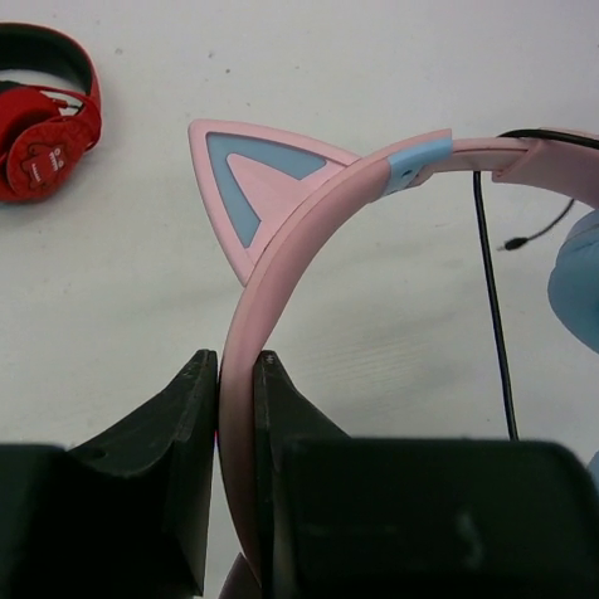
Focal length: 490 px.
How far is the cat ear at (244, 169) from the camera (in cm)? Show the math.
True size ≈ 4.1 cm
Endpoints: (192, 122), (291, 212)
Apparent size = √((291 - 192)² + (212 - 122)²) = 134 px
Depth = focal length · true size / apparent size = 490 · 4.1 / 134 = 15.0 cm
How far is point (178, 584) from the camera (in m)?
0.080
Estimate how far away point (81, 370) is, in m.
0.347
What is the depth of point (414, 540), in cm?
3.0
